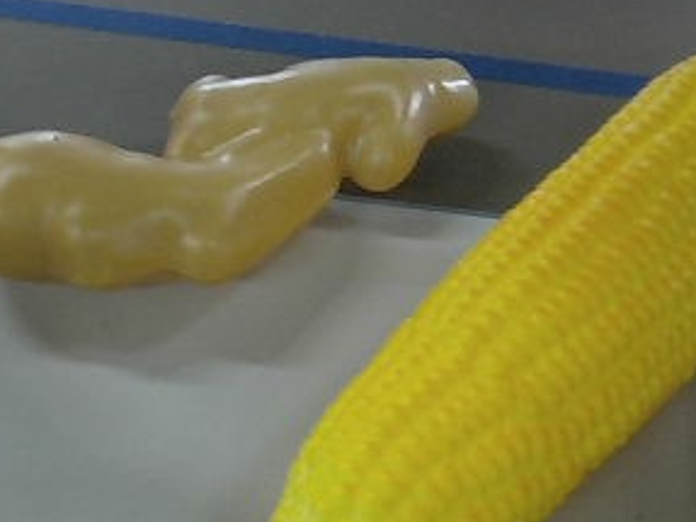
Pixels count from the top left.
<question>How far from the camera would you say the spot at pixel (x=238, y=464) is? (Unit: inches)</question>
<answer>The spot at pixel (x=238, y=464) sits about 9.2 in away.</answer>
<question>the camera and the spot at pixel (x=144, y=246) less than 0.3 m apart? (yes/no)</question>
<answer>Yes.</answer>
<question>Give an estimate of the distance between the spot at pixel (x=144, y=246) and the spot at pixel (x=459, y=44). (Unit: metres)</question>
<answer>Roughly 0.132 m in a straight line.</answer>
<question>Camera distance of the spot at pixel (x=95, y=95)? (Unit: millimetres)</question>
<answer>It's about 295 mm away.</answer>
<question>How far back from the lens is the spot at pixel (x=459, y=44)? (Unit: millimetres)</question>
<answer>The camera is 329 mm from the spot at pixel (x=459, y=44).</answer>
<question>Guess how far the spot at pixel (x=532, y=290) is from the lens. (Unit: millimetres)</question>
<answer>Close to 218 mm.</answer>
